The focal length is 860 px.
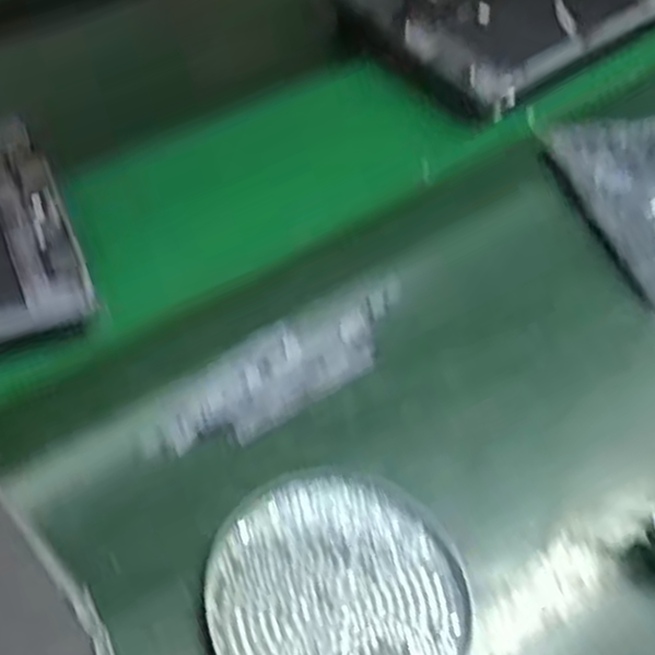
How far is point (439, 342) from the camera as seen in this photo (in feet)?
1.56

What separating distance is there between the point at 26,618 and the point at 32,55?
39.43 inches

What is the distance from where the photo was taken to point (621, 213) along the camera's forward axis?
530 millimetres

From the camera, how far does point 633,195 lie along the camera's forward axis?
0.53 m

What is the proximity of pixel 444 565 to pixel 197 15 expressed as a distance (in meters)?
0.86

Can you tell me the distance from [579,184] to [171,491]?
12.65 inches

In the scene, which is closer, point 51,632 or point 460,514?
point 51,632

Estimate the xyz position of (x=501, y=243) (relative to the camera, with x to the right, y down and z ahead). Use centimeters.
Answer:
(10.4, -5.1, 52.3)

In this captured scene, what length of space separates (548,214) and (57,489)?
0.34m

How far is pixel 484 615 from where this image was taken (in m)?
0.39

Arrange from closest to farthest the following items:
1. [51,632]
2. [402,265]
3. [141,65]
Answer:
[51,632] → [402,265] → [141,65]

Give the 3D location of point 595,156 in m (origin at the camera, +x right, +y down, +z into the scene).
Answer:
(0.168, -0.107, 0.548)

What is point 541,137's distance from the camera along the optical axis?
566 mm

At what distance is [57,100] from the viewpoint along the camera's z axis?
44.23 inches

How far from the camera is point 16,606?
264 mm

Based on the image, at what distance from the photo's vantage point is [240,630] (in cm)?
36.4

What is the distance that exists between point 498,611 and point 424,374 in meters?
0.13

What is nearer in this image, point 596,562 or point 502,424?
point 596,562

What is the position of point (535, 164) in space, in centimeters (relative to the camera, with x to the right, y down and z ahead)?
(13.4, -10.6, 56.5)

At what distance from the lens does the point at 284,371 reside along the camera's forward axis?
0.45 metres

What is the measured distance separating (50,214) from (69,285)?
55mm

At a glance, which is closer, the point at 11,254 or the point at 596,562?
the point at 596,562

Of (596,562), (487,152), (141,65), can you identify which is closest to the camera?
(596,562)
